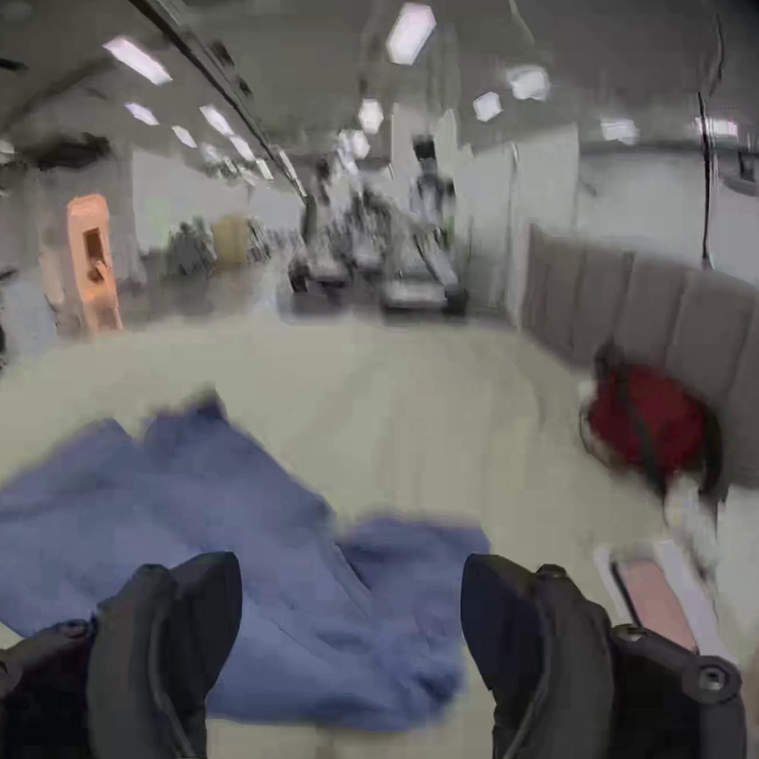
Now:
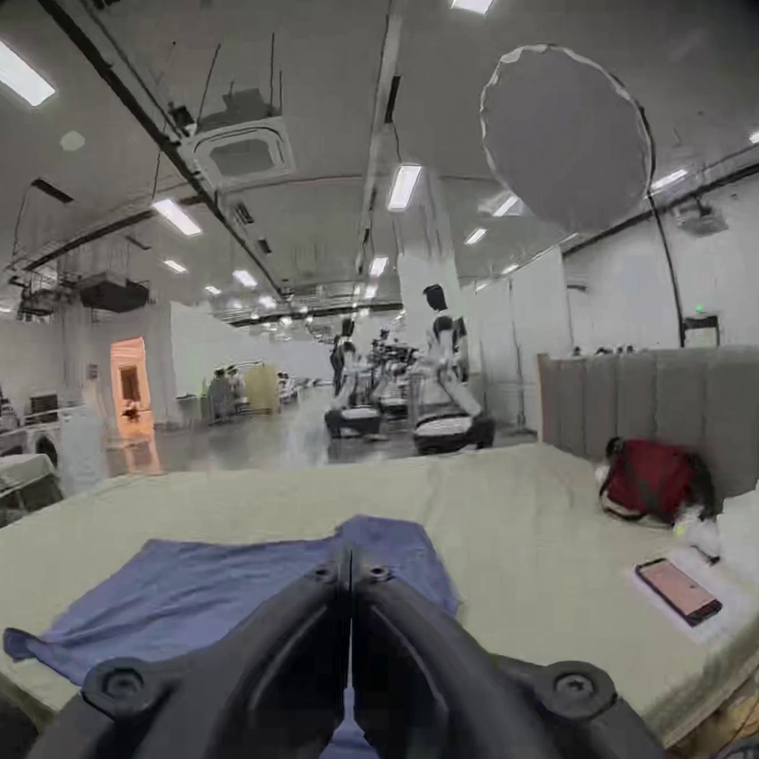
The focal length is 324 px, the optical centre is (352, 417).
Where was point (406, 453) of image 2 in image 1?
[370, 317]
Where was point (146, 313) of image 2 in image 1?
[107, 166]
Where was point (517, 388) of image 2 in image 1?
[503, 265]
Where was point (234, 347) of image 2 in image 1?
[204, 197]
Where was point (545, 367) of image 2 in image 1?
[536, 240]
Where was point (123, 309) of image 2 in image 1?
[82, 165]
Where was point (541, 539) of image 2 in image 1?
[489, 465]
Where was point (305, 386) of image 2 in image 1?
[277, 239]
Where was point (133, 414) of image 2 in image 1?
[98, 275]
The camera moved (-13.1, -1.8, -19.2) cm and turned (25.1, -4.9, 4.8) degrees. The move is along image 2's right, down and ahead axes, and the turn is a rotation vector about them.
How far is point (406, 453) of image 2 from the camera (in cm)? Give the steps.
Match in image 1: (370, 317)
Lens distortion: small
With the camera's turn undone = (370, 317) rotated by (-25.1, 4.9, -4.8) degrees = (395, 460)
Shift in x = 395 − 406 = -11 px
Pixels from centre = 395 − 352 = 43 px
Depth = (focal length × move right − pixels from centre × move ahead) ÷ shift = (324 × (-13.1) − 43 × (-19.2)) ÷ (-11) = (-4244.4 − (-825.6)) ÷ (-11) = -3418.8 ÷ (-11) = 310.8 cm
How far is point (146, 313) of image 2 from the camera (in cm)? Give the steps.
Match in image 1: (107, 166)
Lens distortion: too large to triangulate
Depth by eye ≈ 646.5 cm
